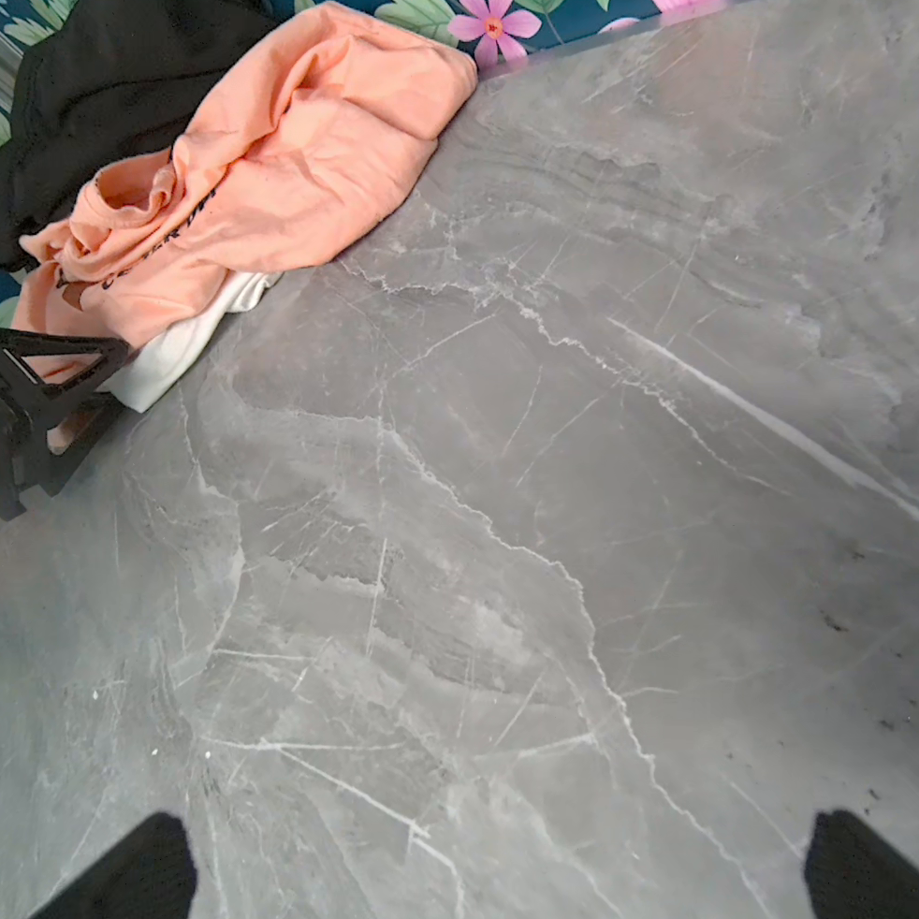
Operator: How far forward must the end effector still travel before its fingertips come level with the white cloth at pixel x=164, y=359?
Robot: 0.348 m.
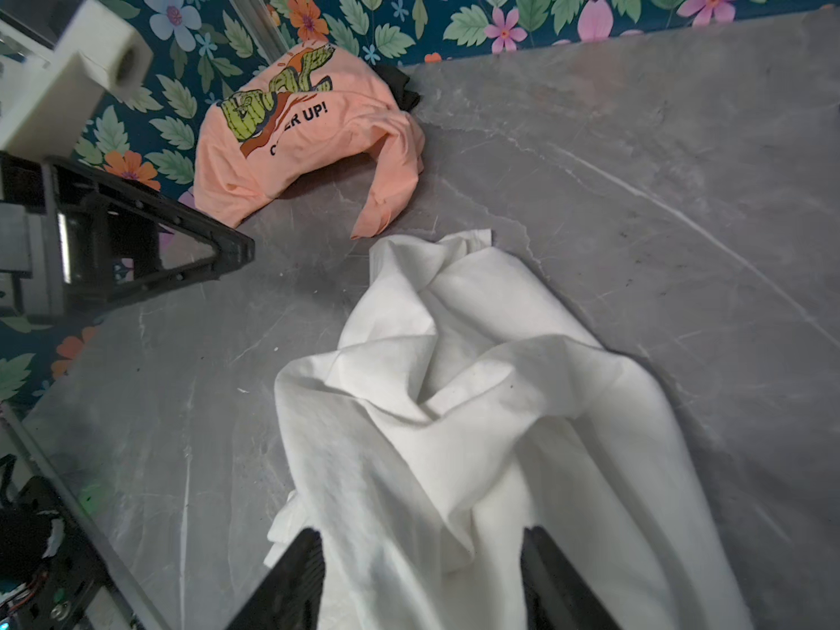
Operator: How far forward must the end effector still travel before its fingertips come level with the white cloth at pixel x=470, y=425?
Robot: 0.079 m.
